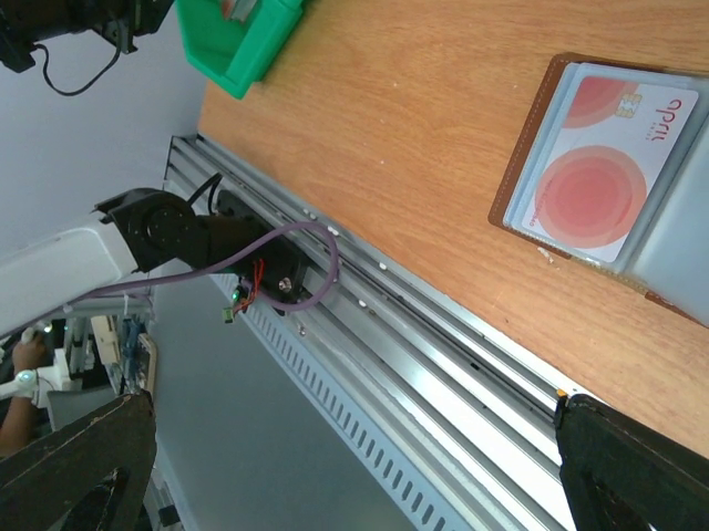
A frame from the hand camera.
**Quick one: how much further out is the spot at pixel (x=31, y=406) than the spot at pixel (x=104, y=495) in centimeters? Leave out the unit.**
118

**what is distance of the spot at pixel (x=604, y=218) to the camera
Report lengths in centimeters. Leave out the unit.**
22

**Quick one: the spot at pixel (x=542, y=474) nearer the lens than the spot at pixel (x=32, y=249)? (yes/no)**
Yes.

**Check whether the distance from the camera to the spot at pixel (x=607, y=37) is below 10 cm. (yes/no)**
No.

